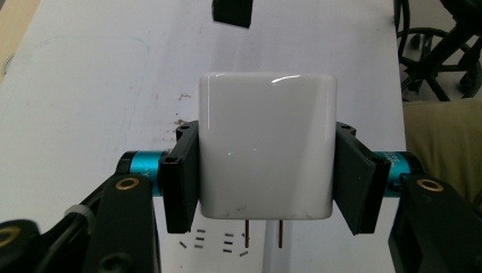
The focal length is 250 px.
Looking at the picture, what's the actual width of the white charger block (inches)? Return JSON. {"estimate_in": 1.9}
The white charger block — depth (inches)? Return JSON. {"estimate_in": 3.4}
